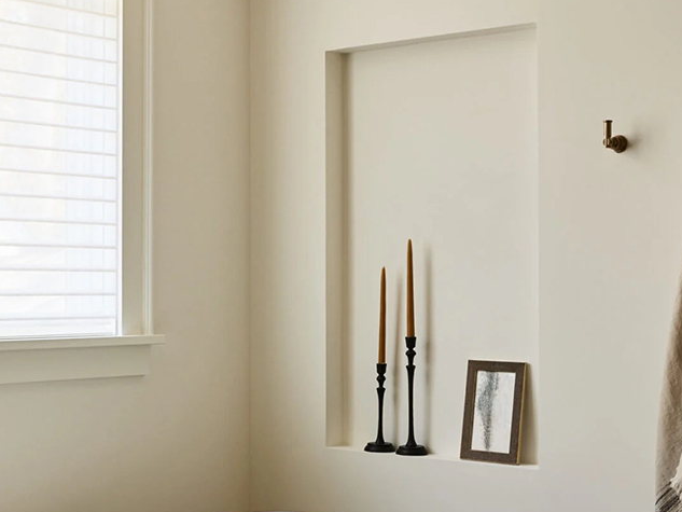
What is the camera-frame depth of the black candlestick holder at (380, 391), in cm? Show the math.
Opposite edges: (380, 362), (379, 452)
Real span parallel to the image plane: about 26.4 cm
Apparent span = sqrt((380 - 379)^2 + (452 - 362)^2) = 90 px
Focal length: about 1260 px
Distance = focal length * real span / apparent span = 1260 * 26.4 / 90 = 369.6 cm
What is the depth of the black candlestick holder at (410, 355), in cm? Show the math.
Opposite edges: (412, 336), (412, 456)
Real span parallel to the image plane: about 34.3 cm
Apparent span = 456 - 336 = 120 px
Distance = focal length * real span / apparent span = 1260 * 34.3 / 120 = 360.1 cm
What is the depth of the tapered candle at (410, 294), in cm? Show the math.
Opposite edges: (410, 238), (410, 338)
Real span parallel to the image plane: about 28.9 cm
Apparent span = 338 - 238 = 100 px
Distance = focal length * real span / apparent span = 1260 * 28.9 / 100 = 364.1 cm
